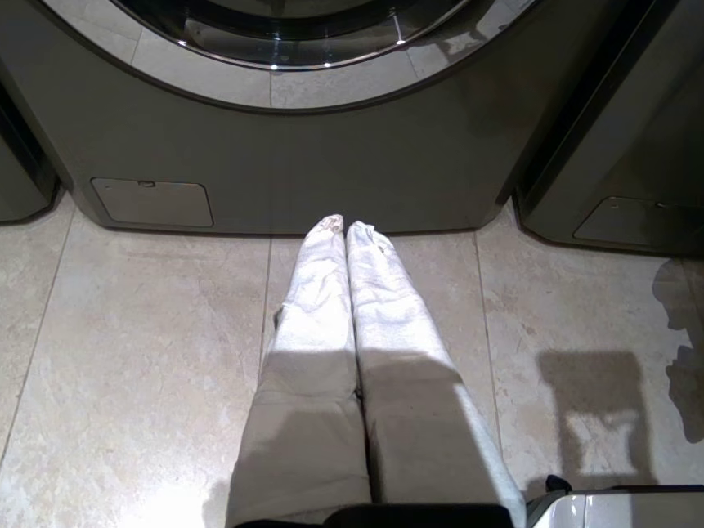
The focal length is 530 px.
For this image, is pixel [455, 118] less than 1 metre away from the camera?
yes
How much distance separates the camera from pixel [71, 284]? Tell me briefly.
Estimated at 0.791 metres.
How far into the scene is pixel [118, 269], counting from the camera? Tell me briefly.
Somewhere near 0.811 metres.
Camera distance of pixel [678, 209]? Answer in a sentence.
I'd estimate 0.795 metres.
